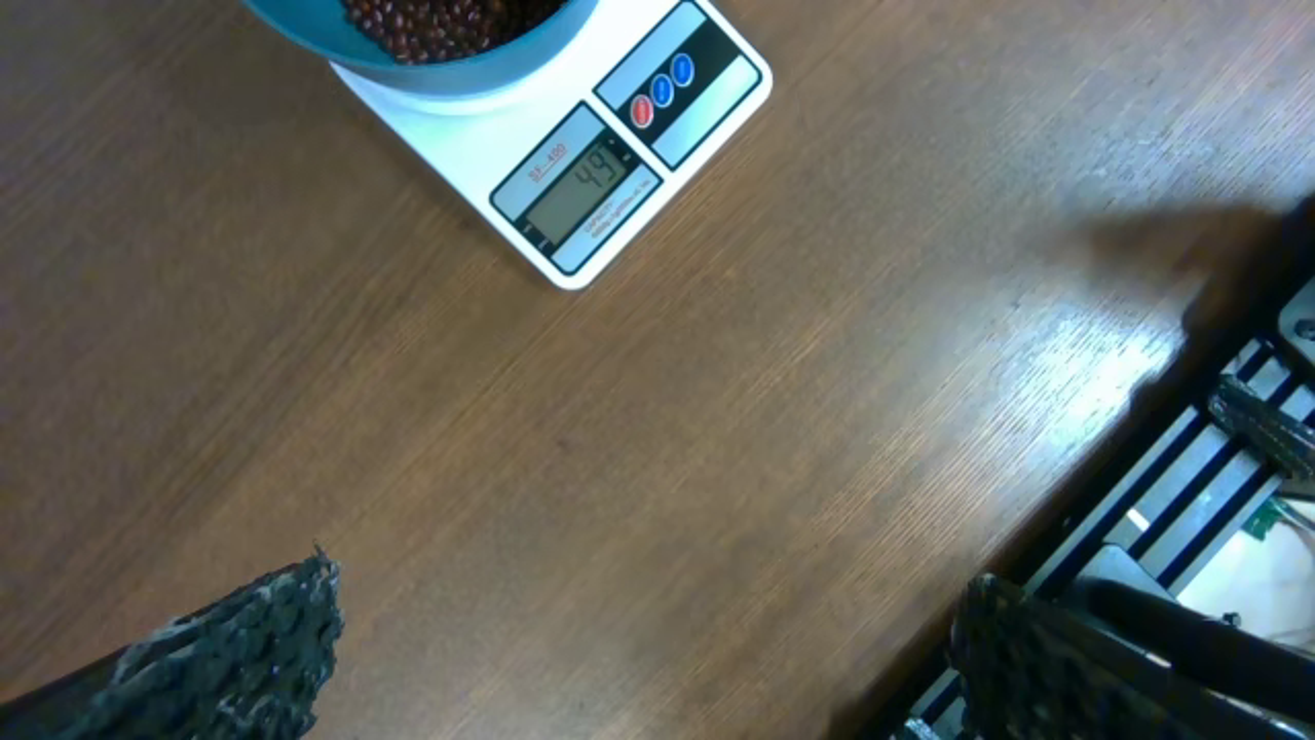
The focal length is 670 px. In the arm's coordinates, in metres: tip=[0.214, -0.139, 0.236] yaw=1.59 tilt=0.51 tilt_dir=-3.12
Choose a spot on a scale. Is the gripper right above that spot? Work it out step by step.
Scale: pixel (586, 196)
Spot straight below the gripper: (656, 462)
Offset right in the image ≈ -0.036 m
Offset up in the image ≈ 0.132 m
Image right, in the arm's axes = (cos(yaw), sin(yaw)) = (cos(1.59), sin(1.59)) = (-0.019, 1.000)
Image up, in the arm's axes = (-sin(yaw), cos(yaw)) = (-1.000, -0.019)
Move = offset right * image right + offset up * image up = -0.036 * (-0.019, 1.000) + 0.132 * (-1.000, -0.019) = (-0.131, -0.039) m
New position = tip + move = (0.214, -0.139) + (-0.131, -0.039) = (0.083, -0.178) m
Distance to move = sqrt((-0.131)^2 + (-0.039)^2) = 0.137 m
Lined up (within 0.02 m)? 0.137 >= 0.02, so no
